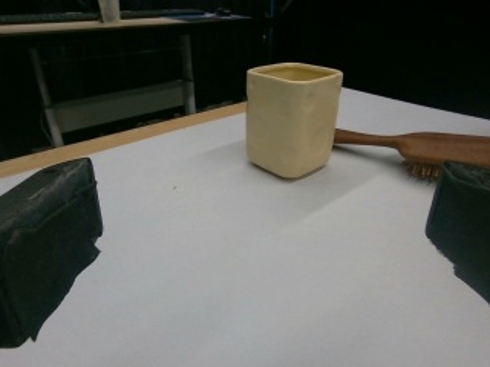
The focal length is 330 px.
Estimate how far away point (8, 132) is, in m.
1.452
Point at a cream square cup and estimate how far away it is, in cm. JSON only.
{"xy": [293, 87], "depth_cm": 31.2}
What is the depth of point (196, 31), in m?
1.211
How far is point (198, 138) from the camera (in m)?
0.476
